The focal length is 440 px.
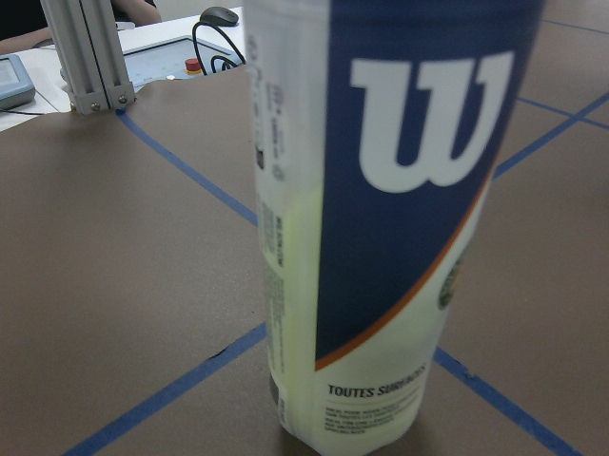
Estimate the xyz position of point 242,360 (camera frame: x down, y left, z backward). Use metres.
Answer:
(0.077, 0.037, -0.259)

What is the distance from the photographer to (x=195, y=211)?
0.372 metres

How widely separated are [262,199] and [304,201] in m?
0.022

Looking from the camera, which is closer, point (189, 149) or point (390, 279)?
point (390, 279)

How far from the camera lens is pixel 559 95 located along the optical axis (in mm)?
562

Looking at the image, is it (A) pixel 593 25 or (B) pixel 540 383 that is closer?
(B) pixel 540 383

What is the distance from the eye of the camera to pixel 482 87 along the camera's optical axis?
101 mm

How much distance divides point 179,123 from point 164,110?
0.136ft

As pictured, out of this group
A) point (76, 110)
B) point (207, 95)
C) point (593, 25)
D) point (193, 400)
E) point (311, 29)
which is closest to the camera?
point (311, 29)

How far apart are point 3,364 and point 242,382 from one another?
0.463 feet

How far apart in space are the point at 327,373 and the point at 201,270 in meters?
0.173

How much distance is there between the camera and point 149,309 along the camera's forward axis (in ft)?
0.949

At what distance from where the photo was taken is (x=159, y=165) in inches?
16.78

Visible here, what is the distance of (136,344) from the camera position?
267 millimetres

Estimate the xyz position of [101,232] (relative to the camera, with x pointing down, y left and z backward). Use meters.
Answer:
(0.002, 0.161, -0.349)

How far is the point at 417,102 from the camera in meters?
0.100

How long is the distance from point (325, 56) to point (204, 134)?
1.308 ft

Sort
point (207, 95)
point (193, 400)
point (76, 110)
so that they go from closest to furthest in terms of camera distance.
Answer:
point (193, 400)
point (76, 110)
point (207, 95)

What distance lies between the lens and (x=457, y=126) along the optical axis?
4.14 inches

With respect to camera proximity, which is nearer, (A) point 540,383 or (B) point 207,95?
(A) point 540,383

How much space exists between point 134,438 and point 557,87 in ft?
2.049

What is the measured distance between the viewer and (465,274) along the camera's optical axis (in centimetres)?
31.5

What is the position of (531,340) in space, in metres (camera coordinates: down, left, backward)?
(0.068, -0.139, -0.270)
